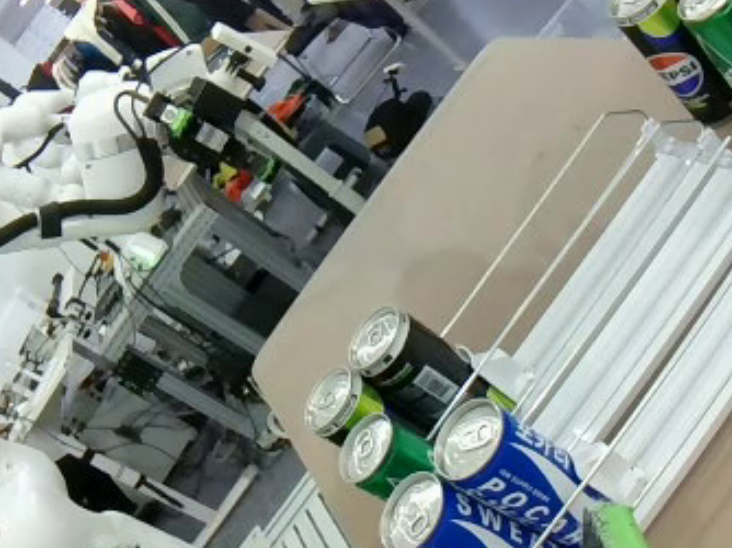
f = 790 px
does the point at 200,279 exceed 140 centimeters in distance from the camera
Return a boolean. True
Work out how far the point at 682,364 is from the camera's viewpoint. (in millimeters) 522 millimeters
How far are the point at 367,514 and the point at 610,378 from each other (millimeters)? 278 millimeters
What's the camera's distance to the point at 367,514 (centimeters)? 72.1 centimeters
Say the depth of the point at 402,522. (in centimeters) 45.1 centimeters
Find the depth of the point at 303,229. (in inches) 148.5 inches
